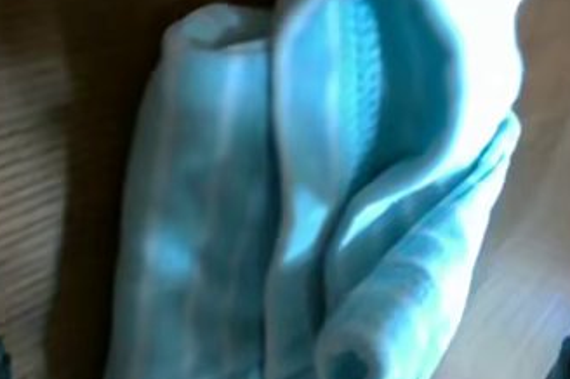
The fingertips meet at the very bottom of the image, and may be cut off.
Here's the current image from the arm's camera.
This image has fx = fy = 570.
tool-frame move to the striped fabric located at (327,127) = right 8 mm, up 36 mm, forward 18 mm
